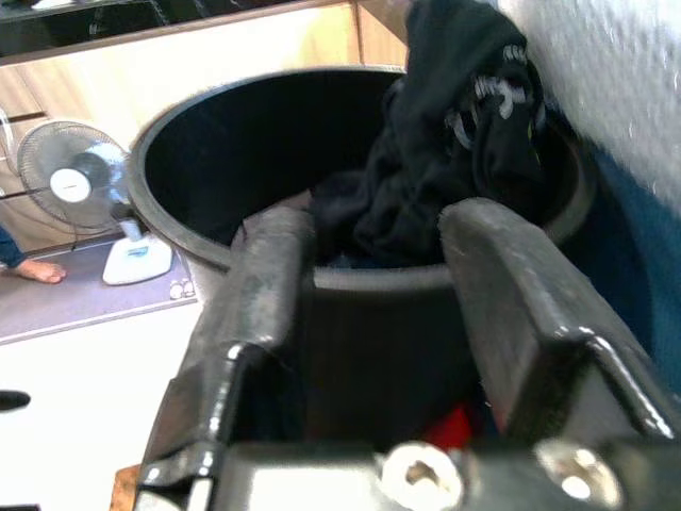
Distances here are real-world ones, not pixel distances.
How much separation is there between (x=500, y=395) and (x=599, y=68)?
0.621 feet

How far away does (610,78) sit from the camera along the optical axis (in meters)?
0.191

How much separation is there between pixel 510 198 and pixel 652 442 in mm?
219

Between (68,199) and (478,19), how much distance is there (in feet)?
3.896

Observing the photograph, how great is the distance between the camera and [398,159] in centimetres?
32.2

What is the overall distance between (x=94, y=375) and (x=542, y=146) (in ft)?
3.627

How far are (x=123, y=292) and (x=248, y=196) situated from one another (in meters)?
0.998

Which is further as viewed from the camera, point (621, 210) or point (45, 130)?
point (45, 130)

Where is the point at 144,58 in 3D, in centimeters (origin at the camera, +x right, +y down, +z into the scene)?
(-50.8, -49.6, 111.0)

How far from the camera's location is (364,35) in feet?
3.656

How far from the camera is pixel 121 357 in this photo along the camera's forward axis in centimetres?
105.8

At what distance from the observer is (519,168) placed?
9.91 inches

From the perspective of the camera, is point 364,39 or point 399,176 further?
point 364,39

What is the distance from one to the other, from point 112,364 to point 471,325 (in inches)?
45.26

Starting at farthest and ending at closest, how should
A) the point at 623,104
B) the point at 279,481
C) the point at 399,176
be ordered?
the point at 399,176
the point at 623,104
the point at 279,481

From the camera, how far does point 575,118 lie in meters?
0.219

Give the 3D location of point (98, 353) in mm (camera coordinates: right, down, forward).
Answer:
(-606, 262, 1072)

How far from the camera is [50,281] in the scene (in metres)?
1.314

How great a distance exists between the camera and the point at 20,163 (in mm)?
1136

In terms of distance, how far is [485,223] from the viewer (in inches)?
3.14

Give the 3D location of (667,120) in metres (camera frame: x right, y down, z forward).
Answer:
(0.127, -0.050, 0.166)

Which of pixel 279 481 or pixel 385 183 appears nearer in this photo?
pixel 279 481

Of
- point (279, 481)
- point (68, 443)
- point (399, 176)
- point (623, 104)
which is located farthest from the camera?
point (68, 443)
